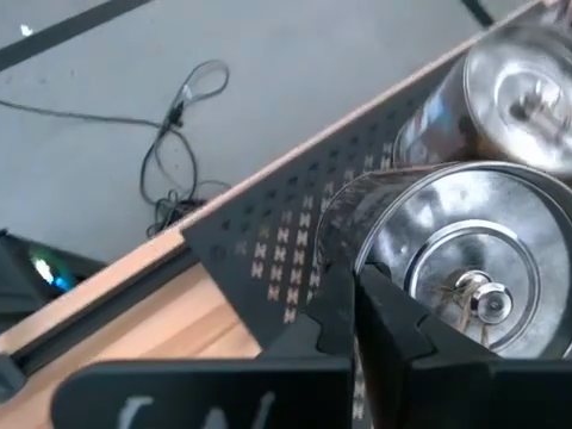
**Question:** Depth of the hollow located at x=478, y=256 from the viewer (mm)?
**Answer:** Approximately 116 mm.

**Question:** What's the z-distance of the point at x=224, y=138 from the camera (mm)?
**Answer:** About 1257 mm.

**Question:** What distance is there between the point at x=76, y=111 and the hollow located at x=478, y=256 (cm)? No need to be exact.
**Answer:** The distance is about 137 cm.

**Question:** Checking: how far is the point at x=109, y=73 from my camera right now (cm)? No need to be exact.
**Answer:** That's 128 cm.

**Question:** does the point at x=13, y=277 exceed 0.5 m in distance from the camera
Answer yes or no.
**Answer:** yes

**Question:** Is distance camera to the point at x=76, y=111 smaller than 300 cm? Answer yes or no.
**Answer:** yes

